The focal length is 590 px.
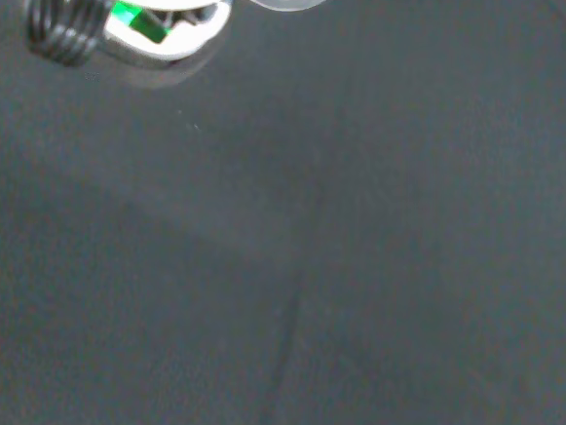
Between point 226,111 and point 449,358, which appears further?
point 449,358

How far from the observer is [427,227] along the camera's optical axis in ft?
1.496

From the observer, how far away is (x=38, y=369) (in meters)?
0.276

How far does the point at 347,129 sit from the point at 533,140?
23.7cm

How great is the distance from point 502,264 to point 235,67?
279 mm

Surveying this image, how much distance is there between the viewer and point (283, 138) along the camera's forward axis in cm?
39.2

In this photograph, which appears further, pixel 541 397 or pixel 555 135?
pixel 555 135

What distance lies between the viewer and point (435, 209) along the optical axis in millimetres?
466

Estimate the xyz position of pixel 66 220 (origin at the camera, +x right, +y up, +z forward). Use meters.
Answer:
(-0.108, -0.004, 0.298)

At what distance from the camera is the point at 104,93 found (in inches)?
12.77

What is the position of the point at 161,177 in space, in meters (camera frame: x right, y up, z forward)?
(-0.068, 0.019, 0.333)

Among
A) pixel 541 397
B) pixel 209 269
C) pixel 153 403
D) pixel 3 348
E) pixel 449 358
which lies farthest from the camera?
pixel 541 397

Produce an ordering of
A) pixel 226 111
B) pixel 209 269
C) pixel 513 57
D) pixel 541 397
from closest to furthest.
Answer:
pixel 209 269 → pixel 226 111 → pixel 541 397 → pixel 513 57

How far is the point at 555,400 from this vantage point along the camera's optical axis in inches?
19.76

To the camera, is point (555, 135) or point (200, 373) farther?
point (555, 135)

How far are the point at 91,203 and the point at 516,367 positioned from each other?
14.08 inches

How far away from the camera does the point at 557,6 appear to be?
0.659 metres

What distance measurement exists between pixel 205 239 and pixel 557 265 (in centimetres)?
36.0

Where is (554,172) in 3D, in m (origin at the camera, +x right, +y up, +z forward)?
(0.260, 0.039, 0.580)

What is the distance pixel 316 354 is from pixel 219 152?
0.138 metres

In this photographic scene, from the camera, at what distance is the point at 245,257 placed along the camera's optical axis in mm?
355

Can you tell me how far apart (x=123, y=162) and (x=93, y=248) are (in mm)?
50

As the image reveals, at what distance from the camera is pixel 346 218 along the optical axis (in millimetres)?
409
